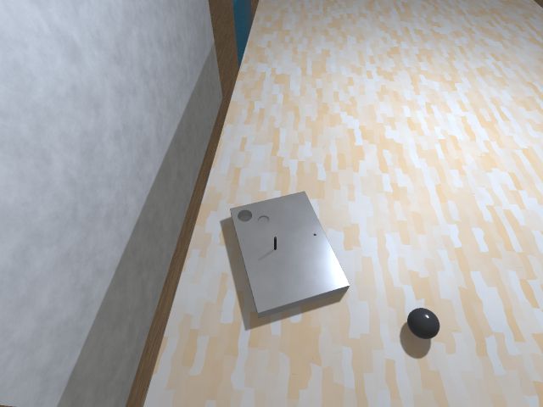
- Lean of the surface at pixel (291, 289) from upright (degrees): 90
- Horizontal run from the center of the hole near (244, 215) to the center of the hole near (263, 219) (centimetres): 3.4
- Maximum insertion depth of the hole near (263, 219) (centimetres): 0.4
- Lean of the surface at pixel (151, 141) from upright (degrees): 0
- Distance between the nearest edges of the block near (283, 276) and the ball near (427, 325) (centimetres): 8.6
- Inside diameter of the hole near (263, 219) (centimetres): 1.8
